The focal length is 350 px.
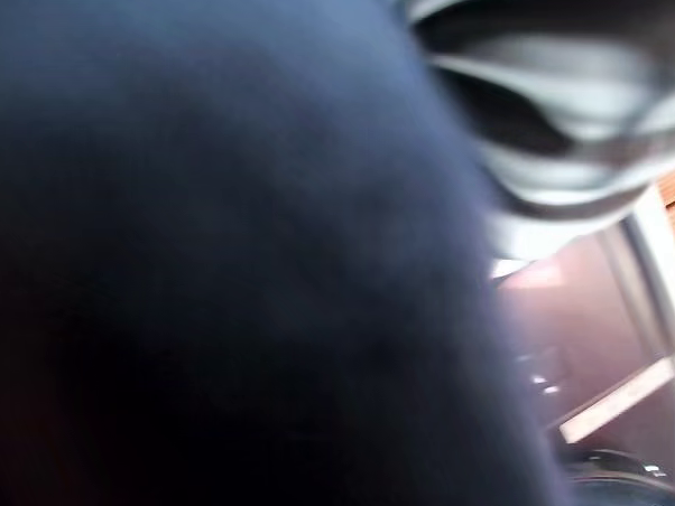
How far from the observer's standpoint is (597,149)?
0.07 metres

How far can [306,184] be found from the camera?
64 mm

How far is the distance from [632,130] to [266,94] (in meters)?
0.07

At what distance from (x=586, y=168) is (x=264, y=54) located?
64 mm

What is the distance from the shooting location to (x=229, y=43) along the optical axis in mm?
65

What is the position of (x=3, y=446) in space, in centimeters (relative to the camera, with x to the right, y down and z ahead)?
(-4.7, 2.7, 4.8)

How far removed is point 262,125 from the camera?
6.5 centimetres

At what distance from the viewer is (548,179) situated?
7.1 cm

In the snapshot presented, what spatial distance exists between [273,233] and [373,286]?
0.02 m

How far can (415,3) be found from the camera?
6.6 centimetres

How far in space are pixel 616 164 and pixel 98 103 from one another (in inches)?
3.57

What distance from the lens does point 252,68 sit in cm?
6.6

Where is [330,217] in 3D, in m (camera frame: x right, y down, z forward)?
(-0.001, -0.006, 0.064)

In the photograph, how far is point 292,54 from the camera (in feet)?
0.22

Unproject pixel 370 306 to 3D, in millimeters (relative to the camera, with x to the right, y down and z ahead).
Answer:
(6, 10, 63)

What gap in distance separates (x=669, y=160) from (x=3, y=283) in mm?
113

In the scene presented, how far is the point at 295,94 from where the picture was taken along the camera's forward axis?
0.221 ft

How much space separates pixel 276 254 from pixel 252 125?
0.077 ft
